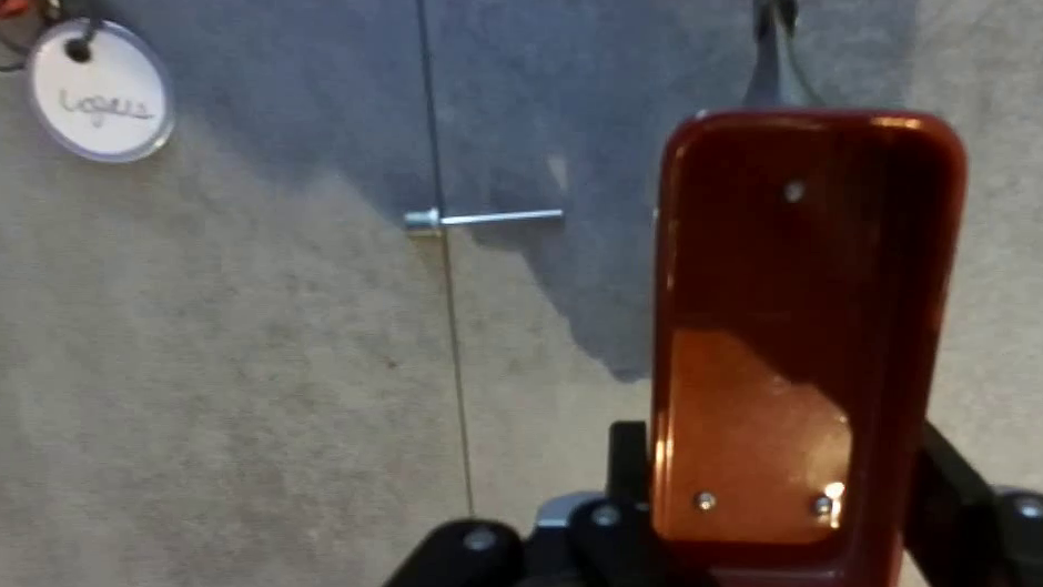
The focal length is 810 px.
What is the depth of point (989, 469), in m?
0.225
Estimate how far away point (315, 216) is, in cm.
20.6
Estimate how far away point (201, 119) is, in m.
0.198
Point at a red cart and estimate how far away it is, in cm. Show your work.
Position in the image: (807, 330)
Edge pixels: (654, 359), (931, 380)
Size in the image = √((931 − 654)² + (380 − 359)²) = 278 px
Actual size ≈ 4.8 cm
Distance from the camera = focal length × actual size / size in the image = 810 × 4.8 / 278 = 14.0 cm
